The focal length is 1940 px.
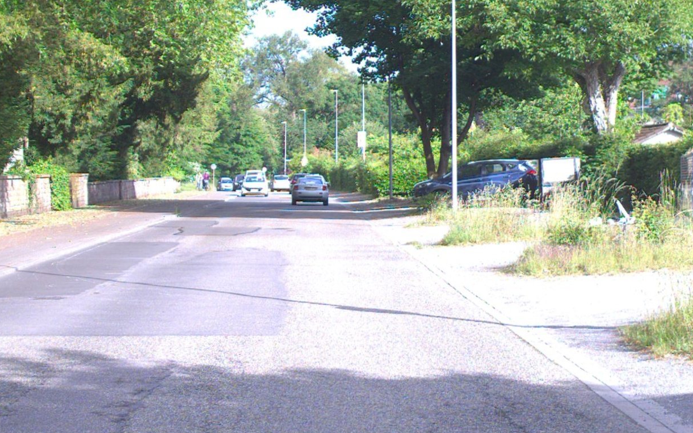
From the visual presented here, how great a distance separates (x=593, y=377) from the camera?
1315cm

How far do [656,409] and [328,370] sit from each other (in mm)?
2620

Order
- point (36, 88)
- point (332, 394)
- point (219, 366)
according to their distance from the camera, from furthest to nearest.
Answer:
1. point (36, 88)
2. point (219, 366)
3. point (332, 394)

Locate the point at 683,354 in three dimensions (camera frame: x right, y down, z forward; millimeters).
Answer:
(2470, 1008, 14204)

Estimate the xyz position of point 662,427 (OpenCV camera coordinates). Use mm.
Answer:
(1708, 1135, 10493)

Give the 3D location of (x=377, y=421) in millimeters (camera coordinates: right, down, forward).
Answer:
(170, 1105, 10563)

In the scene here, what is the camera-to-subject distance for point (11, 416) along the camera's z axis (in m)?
10.6

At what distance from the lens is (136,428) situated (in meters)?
10.2

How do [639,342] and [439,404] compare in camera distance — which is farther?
[639,342]

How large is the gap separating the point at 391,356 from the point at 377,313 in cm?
423

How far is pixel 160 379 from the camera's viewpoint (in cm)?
1253

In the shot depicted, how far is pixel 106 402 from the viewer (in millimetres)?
11109

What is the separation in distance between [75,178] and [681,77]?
73.1 ft

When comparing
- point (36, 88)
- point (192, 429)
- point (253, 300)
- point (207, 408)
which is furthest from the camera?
point (36, 88)

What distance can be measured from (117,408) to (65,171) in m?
60.4

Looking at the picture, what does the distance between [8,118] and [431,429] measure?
48588 millimetres

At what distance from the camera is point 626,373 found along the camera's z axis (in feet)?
44.2

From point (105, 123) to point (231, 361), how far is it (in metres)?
63.0

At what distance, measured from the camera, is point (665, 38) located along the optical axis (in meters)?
54.9

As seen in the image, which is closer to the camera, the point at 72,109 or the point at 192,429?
the point at 192,429

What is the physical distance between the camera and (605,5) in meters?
53.6

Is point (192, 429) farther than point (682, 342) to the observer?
No

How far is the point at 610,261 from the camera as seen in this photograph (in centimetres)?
2469
